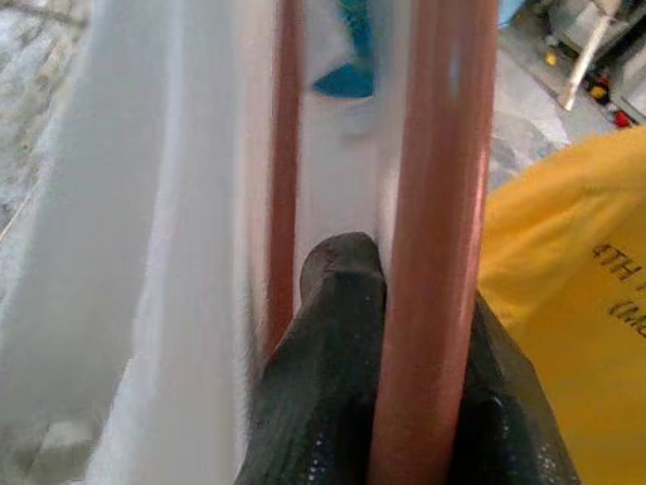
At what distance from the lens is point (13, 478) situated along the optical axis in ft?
2.212

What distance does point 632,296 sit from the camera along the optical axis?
42.6 cm

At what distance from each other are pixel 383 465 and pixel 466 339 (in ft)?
0.058

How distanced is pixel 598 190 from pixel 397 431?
0.376 metres

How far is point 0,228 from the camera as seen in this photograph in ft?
2.682

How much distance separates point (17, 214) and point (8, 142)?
13.6 centimetres

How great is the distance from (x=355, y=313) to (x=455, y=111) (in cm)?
2.9

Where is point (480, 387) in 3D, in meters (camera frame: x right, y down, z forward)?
(0.018, 0.017, 0.059)

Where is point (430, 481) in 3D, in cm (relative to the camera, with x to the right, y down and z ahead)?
(1.2, 2.8, 5.9)

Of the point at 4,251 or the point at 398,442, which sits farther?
the point at 4,251

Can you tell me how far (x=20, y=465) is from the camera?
68.1cm

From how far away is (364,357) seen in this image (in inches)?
2.48

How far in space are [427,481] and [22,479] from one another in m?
0.782

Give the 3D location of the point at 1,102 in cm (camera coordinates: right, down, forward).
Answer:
(-54.4, -23.7, 91.2)

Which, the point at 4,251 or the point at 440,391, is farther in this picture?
the point at 4,251

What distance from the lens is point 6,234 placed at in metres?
0.818

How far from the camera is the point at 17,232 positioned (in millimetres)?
825

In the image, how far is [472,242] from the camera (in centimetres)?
6.0

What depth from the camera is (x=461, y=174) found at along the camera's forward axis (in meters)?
0.062
